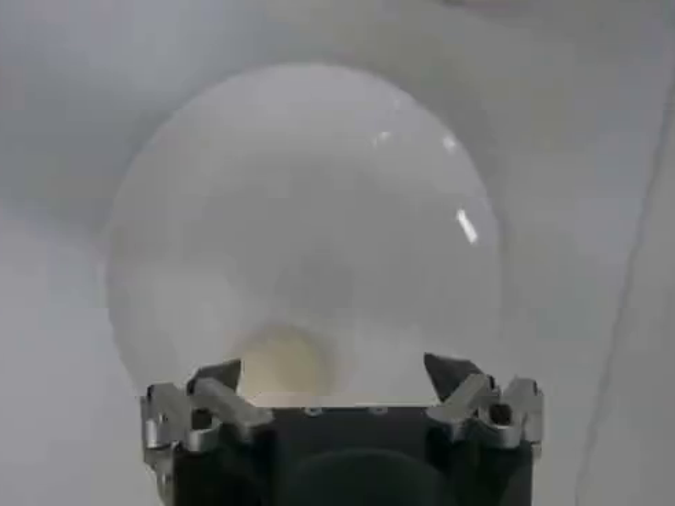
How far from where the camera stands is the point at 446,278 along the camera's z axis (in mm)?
386

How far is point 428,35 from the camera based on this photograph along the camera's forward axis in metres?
0.39

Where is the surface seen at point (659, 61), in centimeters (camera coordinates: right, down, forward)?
(32.3, -19.3, 46.8)

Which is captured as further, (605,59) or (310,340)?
(605,59)

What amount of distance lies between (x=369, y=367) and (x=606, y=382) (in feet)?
0.81

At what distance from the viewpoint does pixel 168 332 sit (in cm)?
32.3

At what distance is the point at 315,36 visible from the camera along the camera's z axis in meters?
0.36

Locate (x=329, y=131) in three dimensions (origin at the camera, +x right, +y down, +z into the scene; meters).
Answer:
(-0.007, -0.095, 0.353)

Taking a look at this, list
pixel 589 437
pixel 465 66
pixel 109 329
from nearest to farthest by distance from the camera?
pixel 109 329
pixel 465 66
pixel 589 437

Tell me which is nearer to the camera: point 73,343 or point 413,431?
point 413,431

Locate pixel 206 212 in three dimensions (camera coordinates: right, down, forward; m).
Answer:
(-0.098, -0.030, 0.331)

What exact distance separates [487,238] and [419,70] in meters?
0.15

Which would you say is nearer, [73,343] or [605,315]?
[73,343]

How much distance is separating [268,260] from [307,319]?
0.184ft

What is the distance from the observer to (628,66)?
456 mm

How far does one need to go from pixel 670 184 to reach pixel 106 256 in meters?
0.51

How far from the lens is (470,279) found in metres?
0.39

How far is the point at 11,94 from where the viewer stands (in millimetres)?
299

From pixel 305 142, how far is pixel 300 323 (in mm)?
142

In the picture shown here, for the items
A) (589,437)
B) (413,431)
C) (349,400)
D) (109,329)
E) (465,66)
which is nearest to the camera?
(413,431)

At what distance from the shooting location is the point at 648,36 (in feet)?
1.52

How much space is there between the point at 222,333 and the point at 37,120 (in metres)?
0.20

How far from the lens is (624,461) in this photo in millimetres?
404
